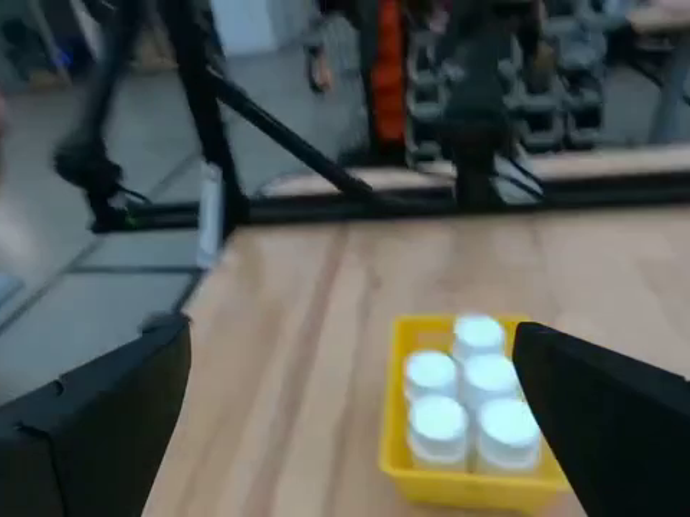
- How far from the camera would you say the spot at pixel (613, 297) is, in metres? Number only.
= 0.489
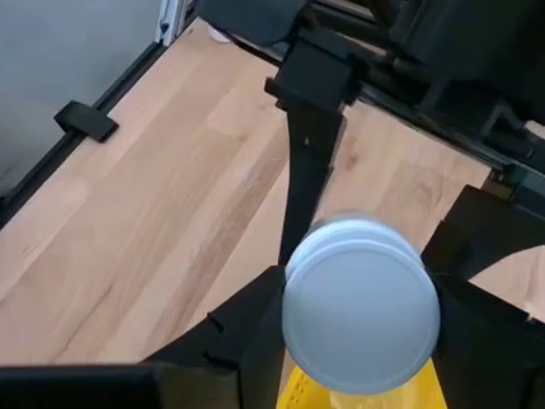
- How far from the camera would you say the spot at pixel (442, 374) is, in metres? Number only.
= 0.085
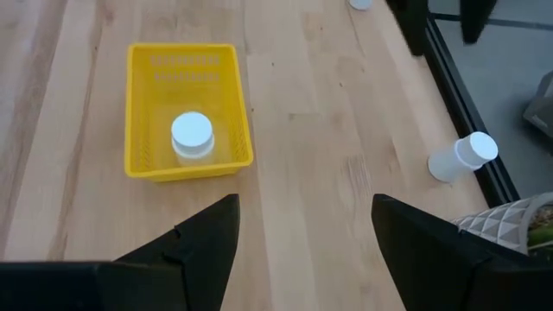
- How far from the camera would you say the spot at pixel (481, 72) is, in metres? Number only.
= 1.810
